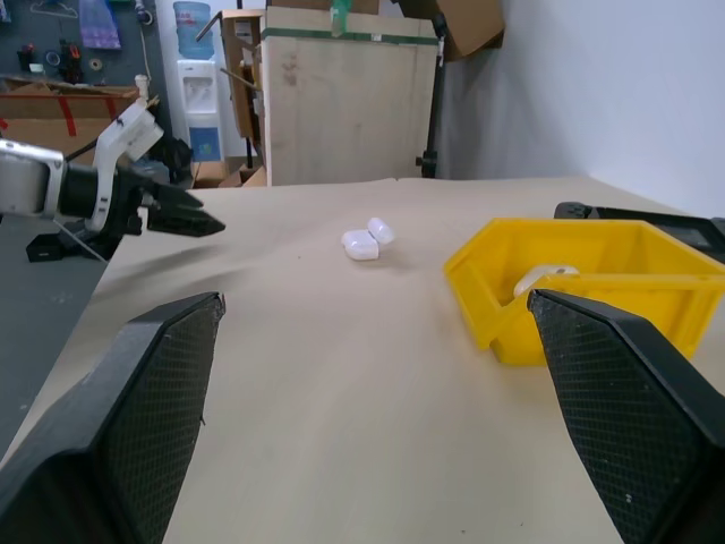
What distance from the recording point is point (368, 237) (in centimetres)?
47.7

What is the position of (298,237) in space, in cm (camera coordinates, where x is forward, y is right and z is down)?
(53.0, -6.8, -4.1)

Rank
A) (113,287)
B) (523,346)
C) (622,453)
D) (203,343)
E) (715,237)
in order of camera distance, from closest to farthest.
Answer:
(622,453)
(203,343)
(523,346)
(113,287)
(715,237)

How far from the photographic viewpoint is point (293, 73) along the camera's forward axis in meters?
0.97

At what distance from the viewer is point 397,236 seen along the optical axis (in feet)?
1.78

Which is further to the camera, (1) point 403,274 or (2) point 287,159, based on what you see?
(2) point 287,159

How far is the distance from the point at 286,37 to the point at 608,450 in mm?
1023

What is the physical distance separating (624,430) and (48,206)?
43.8cm

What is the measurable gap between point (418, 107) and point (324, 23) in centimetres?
28.7

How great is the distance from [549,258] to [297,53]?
773mm

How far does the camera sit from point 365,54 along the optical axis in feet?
3.24

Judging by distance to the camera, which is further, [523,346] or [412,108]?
[412,108]

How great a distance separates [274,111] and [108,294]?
0.71 metres

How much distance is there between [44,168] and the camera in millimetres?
367

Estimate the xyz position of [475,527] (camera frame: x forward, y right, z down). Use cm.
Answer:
(20.8, 5.6, 12.0)

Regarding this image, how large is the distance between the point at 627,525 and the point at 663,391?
0.02 metres

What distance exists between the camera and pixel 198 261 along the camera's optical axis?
45.9 centimetres

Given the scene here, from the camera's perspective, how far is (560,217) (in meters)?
0.57

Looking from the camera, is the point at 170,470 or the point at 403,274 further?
the point at 403,274

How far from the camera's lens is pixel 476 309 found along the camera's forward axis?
0.33m

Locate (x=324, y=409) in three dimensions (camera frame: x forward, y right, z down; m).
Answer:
(0.276, -0.019, 0.085)

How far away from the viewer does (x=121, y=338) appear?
0.239 ft

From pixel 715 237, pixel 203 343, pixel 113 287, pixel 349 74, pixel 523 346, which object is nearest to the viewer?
pixel 203 343
